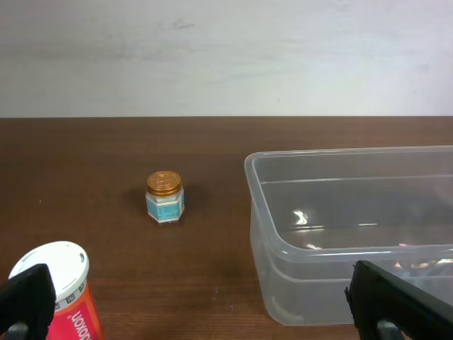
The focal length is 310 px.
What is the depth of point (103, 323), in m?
0.256
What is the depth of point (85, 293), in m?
0.160
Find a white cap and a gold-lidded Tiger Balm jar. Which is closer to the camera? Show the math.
White cap: at (62, 254), depth: about 16.3 cm
Gold-lidded Tiger Balm jar: at (164, 197), depth: about 34.0 cm
Comparison: 16.3 < 34.0
Closer to the camera: white cap
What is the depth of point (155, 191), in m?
0.339
